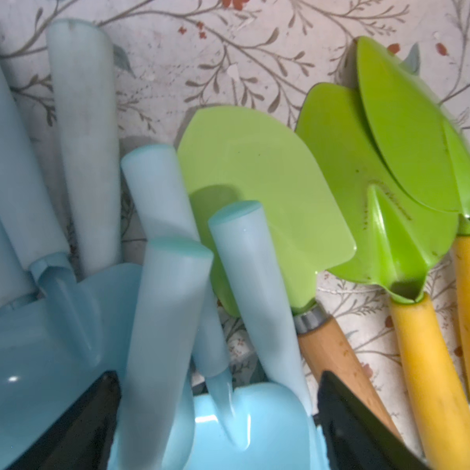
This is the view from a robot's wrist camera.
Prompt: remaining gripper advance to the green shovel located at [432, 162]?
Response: Roughly 62 mm.

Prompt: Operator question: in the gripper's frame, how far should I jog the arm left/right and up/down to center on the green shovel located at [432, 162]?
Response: The alignment correction needed for the green shovel located at [432, 162] in the gripper's own frame is 101 mm to the right and 60 mm up.

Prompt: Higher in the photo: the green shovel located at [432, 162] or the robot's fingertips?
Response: In the photo, the green shovel located at [432, 162] appears higher than the robot's fingertips.

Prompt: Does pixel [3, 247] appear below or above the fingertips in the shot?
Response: In the shot, pixel [3, 247] is above the fingertips.

